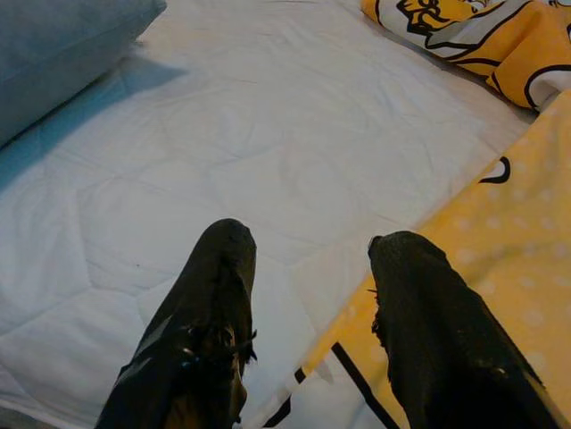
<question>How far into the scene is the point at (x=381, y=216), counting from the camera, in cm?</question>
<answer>29.9 centimeters</answer>
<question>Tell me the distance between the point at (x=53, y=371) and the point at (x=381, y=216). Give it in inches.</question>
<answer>10.4 inches</answer>
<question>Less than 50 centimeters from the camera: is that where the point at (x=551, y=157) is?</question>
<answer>yep</answer>
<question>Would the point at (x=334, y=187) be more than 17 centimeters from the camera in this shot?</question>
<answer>yep</answer>
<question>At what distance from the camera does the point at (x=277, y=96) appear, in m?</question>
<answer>0.409 meters</answer>
